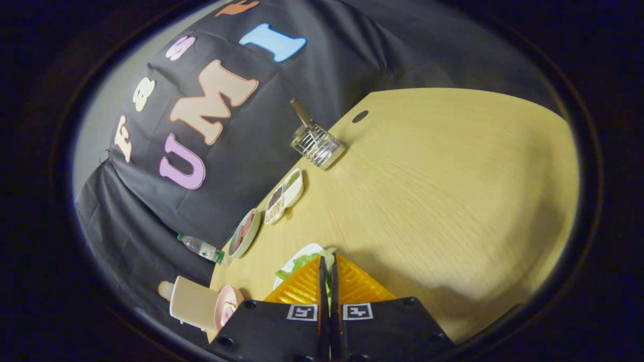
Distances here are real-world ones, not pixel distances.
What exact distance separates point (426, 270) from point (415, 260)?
1.5 centimetres

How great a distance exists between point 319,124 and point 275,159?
0.26m

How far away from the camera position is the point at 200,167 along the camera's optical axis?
70.5 centimetres

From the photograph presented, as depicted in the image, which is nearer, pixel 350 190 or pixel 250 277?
pixel 350 190

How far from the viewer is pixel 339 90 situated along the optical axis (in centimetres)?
57.4

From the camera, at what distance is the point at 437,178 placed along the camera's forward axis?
146 mm

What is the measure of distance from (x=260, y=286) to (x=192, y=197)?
789 mm

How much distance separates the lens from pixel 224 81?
20.67 inches

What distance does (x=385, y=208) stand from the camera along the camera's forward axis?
18.1 centimetres

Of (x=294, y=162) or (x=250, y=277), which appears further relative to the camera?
(x=294, y=162)

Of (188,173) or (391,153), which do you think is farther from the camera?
(188,173)

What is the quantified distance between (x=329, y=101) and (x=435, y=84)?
48.5cm

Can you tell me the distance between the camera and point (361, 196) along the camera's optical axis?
0.23m

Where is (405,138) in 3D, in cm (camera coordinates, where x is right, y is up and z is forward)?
(12.4, 7.5, 23.2)

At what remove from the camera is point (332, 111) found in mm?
637

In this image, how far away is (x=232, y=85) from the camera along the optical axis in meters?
0.55

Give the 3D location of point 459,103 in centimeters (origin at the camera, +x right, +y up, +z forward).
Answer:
(20.0, 13.8, 16.9)

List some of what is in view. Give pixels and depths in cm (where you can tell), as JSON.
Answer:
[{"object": "brown utensil handle", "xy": [301, 112], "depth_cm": 30.5}, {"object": "plastic bottle", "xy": [201, 248], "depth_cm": 46.6}, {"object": "leafy greens", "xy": [304, 261]}, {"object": "oval dish", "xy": [245, 232]}, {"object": "table", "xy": [437, 193], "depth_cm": 13.7}, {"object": "wire toaster rack", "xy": [317, 143]}]
